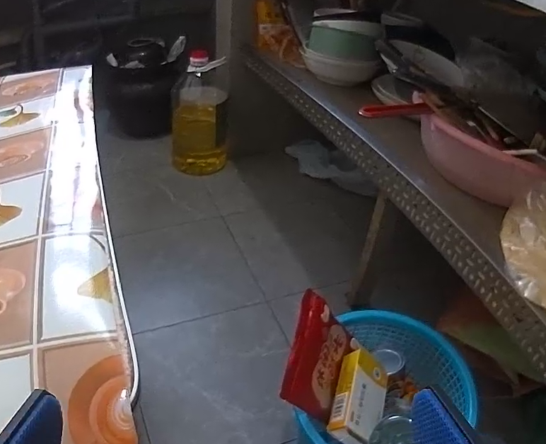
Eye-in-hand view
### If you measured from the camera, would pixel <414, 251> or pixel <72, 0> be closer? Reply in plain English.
Pixel <414, 251> is the nearer one.

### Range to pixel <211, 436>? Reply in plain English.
Around 66.4 cm.

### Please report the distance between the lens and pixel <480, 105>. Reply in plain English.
Roughly 61.7 cm from the viewpoint.

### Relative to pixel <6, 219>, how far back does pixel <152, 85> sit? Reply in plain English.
99.9 cm.

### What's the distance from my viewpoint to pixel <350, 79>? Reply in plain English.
Around 89.1 cm.

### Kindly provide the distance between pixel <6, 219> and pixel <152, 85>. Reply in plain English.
It comes to 110.1 cm.

